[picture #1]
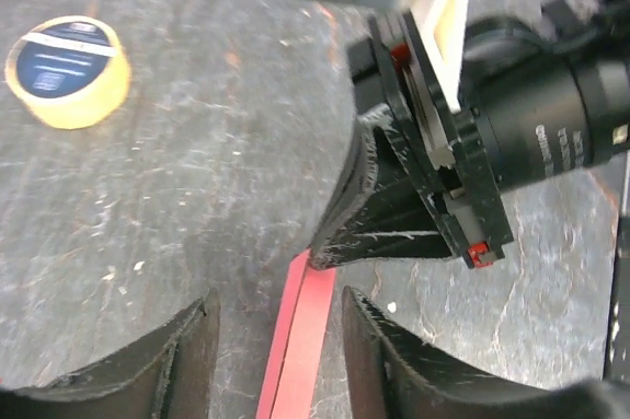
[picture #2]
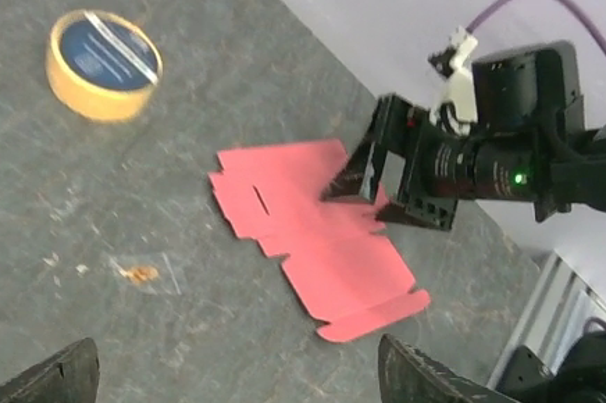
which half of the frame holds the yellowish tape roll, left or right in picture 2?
Left

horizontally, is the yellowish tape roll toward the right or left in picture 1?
Left

